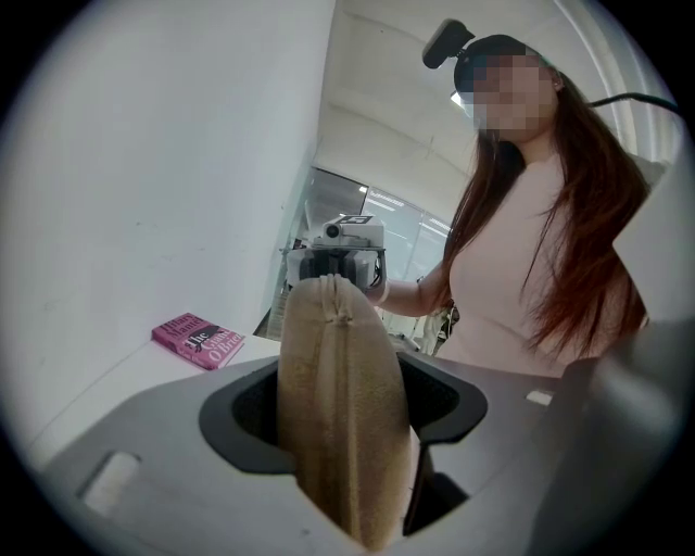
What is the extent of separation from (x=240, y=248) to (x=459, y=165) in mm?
3762

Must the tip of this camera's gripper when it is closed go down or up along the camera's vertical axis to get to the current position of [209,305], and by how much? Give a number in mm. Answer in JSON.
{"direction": "down", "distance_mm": 89}

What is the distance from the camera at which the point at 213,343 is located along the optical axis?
0.369 meters

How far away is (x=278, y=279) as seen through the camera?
7.813 feet

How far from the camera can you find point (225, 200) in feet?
1.829

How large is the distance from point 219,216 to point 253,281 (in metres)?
0.832

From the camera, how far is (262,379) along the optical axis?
5.6 centimetres

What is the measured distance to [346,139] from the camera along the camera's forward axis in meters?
2.159

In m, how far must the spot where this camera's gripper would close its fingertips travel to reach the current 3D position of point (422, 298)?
0.327

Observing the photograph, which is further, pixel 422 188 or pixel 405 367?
pixel 422 188

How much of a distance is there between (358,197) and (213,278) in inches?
106.83

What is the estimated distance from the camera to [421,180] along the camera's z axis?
8.580 ft

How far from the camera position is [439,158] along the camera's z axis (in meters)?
2.381

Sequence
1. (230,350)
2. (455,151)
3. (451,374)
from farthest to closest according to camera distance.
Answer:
(455,151) → (230,350) → (451,374)

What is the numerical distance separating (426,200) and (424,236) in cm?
73.3

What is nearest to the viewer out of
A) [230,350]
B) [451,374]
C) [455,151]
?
[451,374]

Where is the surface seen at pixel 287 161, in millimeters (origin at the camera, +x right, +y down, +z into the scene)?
(-512, -967, 1181)

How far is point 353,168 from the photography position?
2.440 meters

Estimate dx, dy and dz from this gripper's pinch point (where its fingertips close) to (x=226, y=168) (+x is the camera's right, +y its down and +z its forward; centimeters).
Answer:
(-47.3, -46.2, 36.8)

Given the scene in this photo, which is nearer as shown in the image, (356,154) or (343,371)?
(343,371)

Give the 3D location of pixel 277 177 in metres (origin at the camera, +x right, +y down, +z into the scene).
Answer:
(-0.548, -0.763, 1.114)

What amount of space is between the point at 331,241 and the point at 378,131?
2.999 meters

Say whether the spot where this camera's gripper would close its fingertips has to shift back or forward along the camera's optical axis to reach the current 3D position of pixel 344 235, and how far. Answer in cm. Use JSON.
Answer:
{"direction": "forward", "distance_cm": 11.2}

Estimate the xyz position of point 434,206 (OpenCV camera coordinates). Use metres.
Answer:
(1.723, -1.347, 2.876)

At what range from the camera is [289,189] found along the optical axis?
1597 millimetres

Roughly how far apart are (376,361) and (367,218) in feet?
0.704

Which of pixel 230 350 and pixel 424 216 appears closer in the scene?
pixel 230 350
